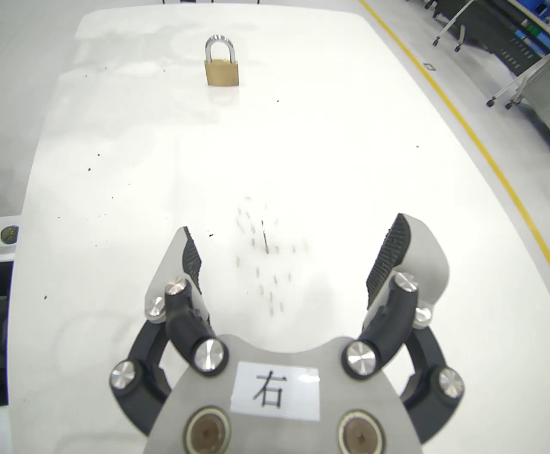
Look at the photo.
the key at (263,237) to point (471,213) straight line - 0.279 m
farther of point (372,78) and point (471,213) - Point (372,78)
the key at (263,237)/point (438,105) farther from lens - Point (438,105)
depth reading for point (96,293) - 0.169 m
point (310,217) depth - 0.224 m
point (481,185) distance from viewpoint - 0.291 m
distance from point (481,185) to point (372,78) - 0.250 m
